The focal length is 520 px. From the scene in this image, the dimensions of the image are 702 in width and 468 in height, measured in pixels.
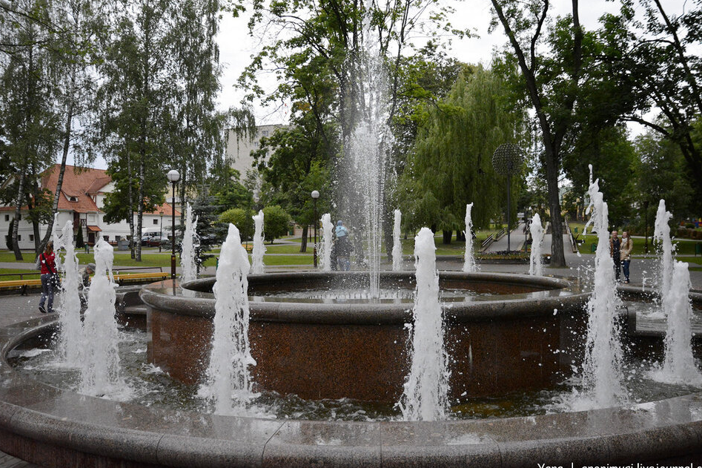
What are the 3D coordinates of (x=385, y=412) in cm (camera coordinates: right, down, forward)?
(30, 158, 461)

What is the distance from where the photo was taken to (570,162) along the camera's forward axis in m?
26.1

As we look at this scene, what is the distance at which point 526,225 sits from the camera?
43.9 metres

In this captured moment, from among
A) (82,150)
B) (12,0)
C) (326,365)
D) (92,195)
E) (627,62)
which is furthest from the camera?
(92,195)

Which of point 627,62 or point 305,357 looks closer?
point 305,357

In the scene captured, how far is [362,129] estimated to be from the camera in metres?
20.3

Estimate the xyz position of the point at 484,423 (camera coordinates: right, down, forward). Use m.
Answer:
(0.84, 1.18, 3.25)

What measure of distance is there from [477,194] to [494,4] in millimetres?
11309

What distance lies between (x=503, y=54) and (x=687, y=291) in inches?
714

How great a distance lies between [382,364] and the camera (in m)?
4.81

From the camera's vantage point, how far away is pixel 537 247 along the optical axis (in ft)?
47.3

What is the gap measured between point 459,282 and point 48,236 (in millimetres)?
25541

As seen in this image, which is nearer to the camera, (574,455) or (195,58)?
(574,455)

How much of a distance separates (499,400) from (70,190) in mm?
63346

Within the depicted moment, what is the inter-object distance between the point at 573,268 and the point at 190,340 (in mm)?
18916

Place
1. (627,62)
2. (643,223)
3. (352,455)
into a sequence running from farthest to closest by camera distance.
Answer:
(643,223) > (627,62) > (352,455)

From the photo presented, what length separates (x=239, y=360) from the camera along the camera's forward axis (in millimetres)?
4936

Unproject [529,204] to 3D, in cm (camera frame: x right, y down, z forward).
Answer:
(2242, -372, 6528)

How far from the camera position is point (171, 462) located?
3012 mm

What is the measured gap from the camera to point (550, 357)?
5.38 meters

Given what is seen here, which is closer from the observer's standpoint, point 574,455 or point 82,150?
point 574,455

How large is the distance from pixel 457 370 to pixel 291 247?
4075 centimetres

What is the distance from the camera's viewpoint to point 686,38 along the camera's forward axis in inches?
703
